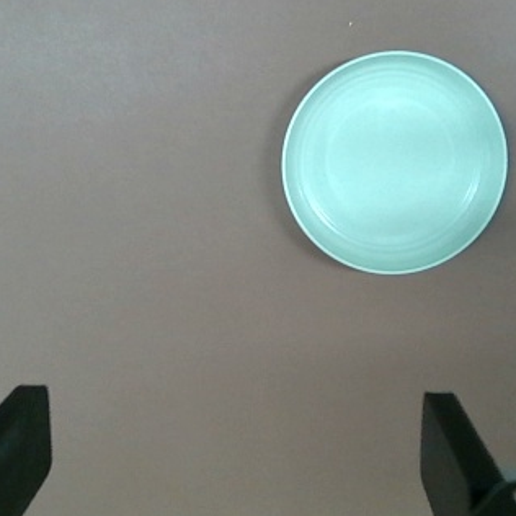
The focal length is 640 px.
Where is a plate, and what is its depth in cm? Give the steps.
Pixel: (395, 141)
Edges: (314, 242), (474, 83)
Apparent size = √((474 − 314)² + (242 − 83)²) = 226 px
Actual size ≈ 18.5 cm
Distance = focal length × actual size ÷ apparent size = 640 × 18.5 ÷ 226 = 52.4 cm
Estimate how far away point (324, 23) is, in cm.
52.7
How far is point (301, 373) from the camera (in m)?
0.567
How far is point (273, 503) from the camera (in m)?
0.582
